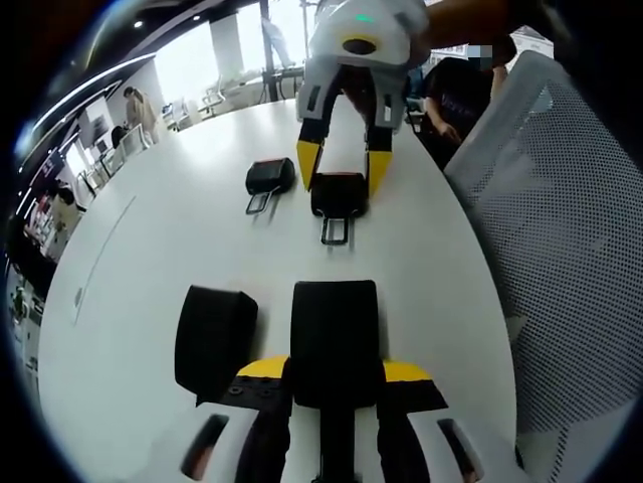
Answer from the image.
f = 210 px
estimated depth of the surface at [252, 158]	269 mm
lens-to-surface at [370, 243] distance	171 mm
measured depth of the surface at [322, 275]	156 mm
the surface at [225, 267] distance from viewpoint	164 mm
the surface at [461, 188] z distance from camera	208 mm
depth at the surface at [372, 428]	94 mm
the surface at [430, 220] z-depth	182 mm
